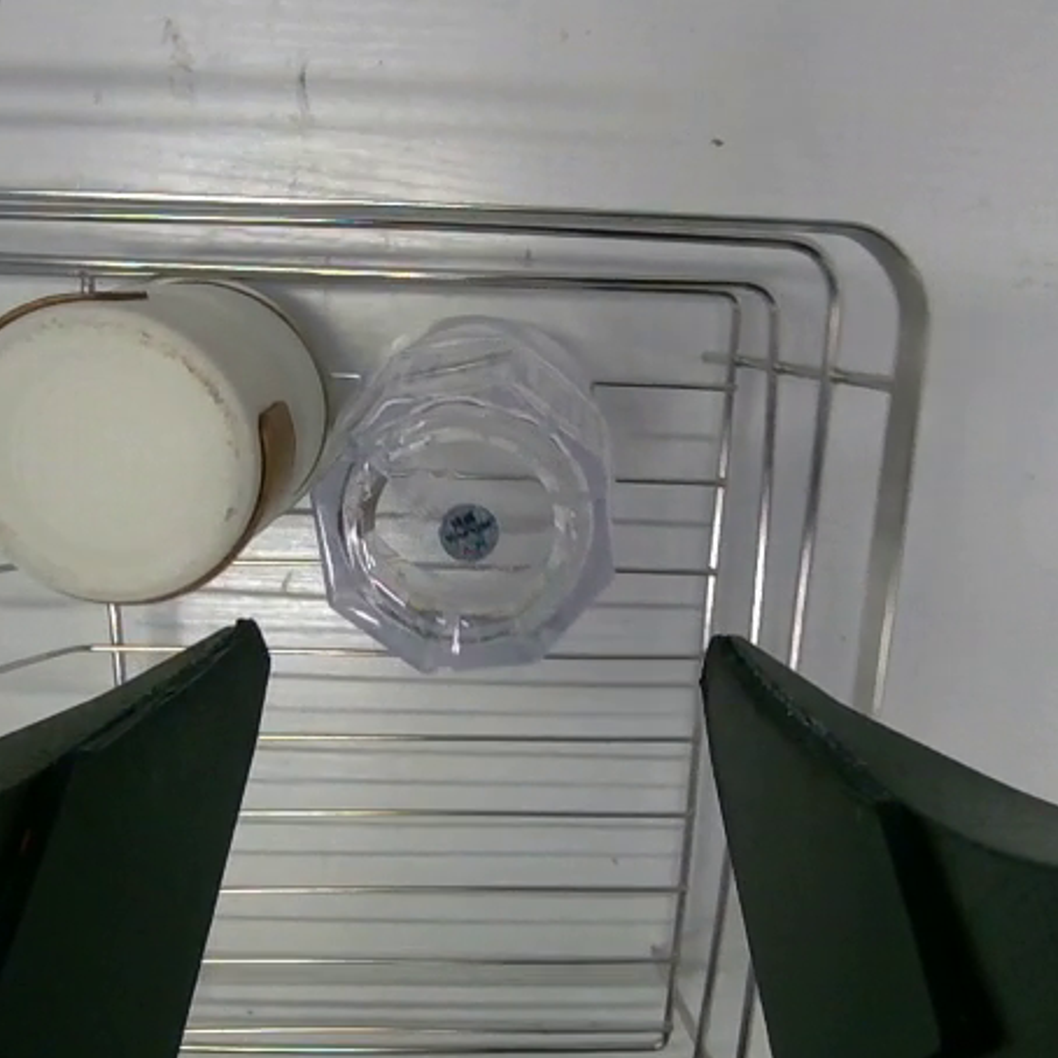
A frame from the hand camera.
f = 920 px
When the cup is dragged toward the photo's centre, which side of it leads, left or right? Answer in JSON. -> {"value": "right"}
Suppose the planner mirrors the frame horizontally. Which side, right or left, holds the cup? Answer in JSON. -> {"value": "right"}
